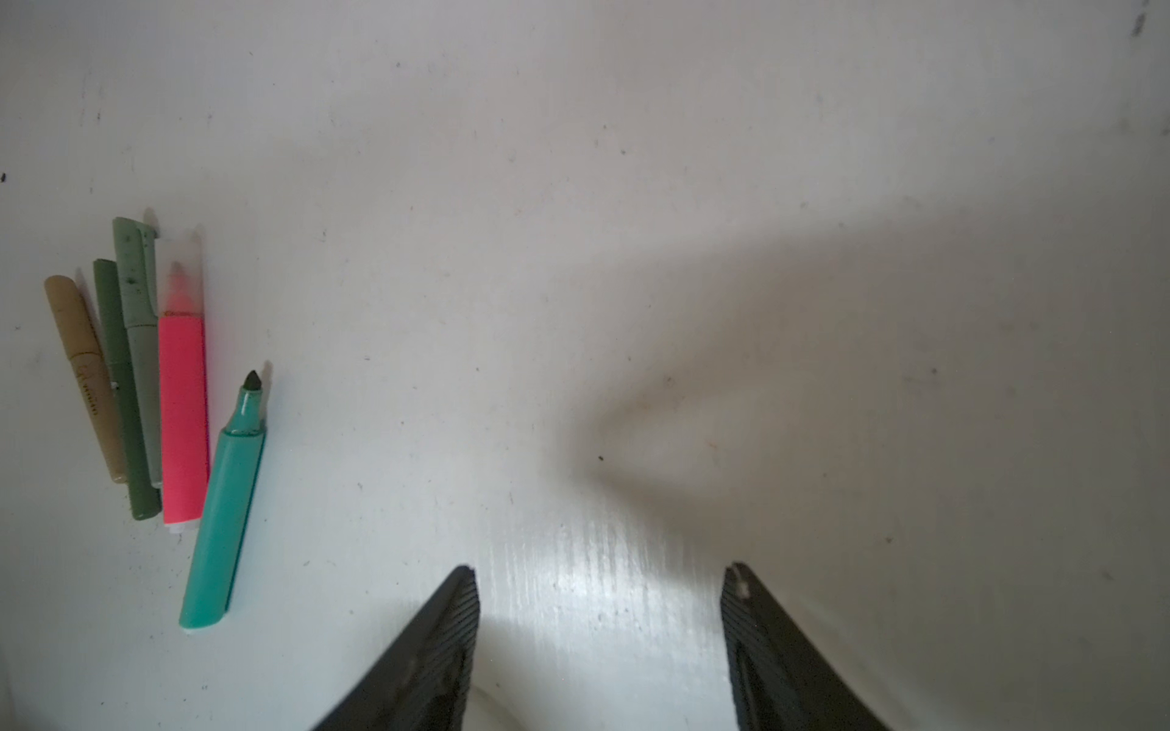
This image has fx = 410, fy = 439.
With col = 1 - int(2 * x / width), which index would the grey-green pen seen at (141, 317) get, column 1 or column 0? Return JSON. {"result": "column 1"}
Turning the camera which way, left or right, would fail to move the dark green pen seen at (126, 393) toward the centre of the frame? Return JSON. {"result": "right"}
